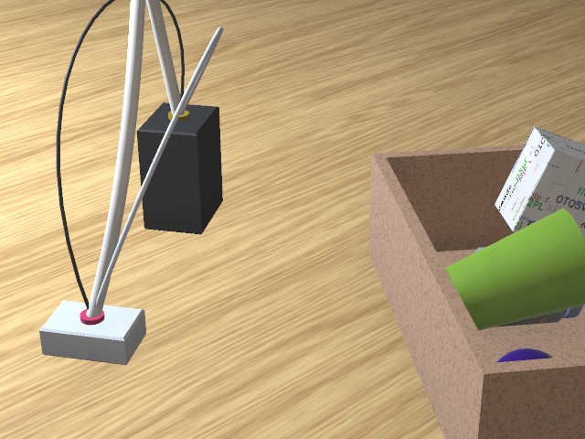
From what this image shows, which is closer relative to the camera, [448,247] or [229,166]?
[448,247]

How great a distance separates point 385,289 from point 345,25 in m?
0.96

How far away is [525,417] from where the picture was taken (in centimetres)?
76.6

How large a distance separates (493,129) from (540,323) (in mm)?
524

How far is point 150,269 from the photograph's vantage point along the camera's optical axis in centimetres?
112.1

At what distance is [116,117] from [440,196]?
1.946ft

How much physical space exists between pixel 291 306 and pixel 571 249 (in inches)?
12.65

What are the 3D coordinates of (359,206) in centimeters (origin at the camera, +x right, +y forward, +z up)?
(8.1, 125.6, 1.6)

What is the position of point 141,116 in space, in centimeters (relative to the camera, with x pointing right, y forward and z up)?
(-22.2, 152.3, 15.1)

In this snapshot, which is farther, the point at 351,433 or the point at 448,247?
the point at 448,247

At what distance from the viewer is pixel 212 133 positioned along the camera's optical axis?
3.915 ft

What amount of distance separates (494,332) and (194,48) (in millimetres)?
974

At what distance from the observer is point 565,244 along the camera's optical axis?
2.735 ft

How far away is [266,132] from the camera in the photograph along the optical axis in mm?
1467

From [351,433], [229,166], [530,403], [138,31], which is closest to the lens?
[530,403]

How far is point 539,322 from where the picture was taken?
996 millimetres

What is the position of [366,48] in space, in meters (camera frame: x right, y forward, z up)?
(0.129, 1.804, 0.296)

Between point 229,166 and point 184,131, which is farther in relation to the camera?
point 229,166

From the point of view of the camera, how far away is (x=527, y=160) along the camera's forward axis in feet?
3.23

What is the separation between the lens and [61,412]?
2.950 ft

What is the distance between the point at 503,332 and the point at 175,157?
406mm

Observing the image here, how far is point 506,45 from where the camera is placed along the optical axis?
1.82 metres

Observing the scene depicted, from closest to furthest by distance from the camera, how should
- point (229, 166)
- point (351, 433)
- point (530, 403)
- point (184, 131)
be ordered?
point (530, 403) → point (351, 433) → point (184, 131) → point (229, 166)
